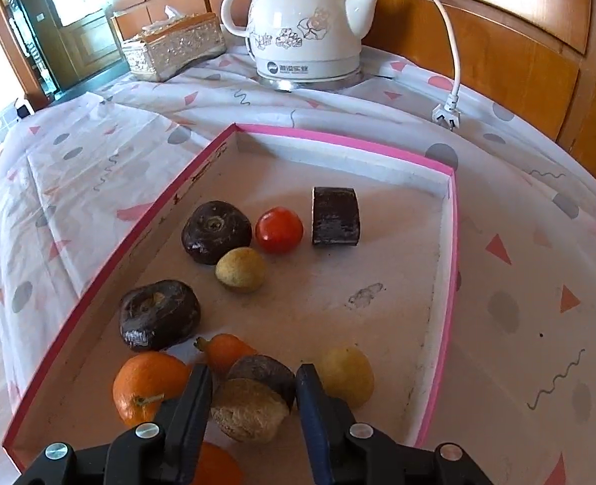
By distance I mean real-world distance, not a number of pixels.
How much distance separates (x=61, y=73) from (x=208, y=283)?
4432 millimetres

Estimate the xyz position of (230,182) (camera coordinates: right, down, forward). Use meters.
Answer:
(-0.053, -0.049, 0.243)

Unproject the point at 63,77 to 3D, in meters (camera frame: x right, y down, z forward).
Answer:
(-2.839, -2.326, 2.705)

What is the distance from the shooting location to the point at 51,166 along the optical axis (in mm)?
321

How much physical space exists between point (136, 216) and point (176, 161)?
0.078 metres

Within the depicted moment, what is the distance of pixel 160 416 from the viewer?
0.076 metres

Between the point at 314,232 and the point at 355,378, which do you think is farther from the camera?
the point at 314,232

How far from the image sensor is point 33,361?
146 millimetres

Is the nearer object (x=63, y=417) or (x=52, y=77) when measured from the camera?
(x=63, y=417)

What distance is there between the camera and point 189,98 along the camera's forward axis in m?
0.383

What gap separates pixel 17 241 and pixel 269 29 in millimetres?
381

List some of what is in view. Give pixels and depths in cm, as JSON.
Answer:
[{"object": "yellowish fruit", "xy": [348, 374], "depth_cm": 12.5}, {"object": "dark cut chunk", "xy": [336, 216], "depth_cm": 17.3}, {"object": "red tomato", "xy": [278, 230], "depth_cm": 17.8}, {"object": "small yellow-green fruit", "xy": [241, 269], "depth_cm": 16.2}, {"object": "pink-rimmed tray", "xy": [453, 261], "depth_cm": 15.7}]

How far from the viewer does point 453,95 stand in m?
0.270

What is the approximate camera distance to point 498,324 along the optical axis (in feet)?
0.544

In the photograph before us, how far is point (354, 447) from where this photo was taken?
6.7 centimetres

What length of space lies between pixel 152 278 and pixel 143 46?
1.537ft

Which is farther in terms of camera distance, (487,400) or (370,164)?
(370,164)

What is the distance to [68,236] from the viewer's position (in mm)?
221
